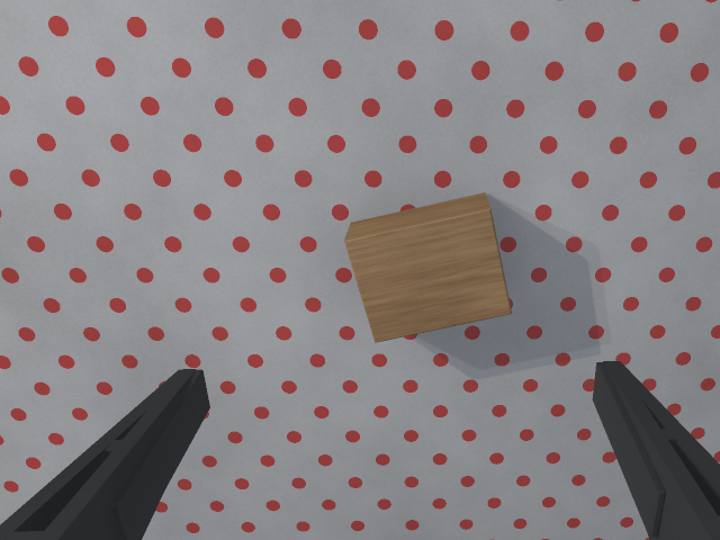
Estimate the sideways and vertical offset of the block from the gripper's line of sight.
Needs 0.6 centimetres right and 0.1 centimetres up to point at the block.
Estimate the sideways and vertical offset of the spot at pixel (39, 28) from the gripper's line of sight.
Needs 10.9 centimetres left and 7.1 centimetres up to point at the spot at pixel (39, 28).
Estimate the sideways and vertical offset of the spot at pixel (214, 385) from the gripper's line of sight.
Needs 7.5 centimetres left and 5.3 centimetres down to point at the spot at pixel (214, 385).
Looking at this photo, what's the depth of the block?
That's 19.2 centimetres.
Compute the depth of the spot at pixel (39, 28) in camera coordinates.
18.0 centimetres or so.
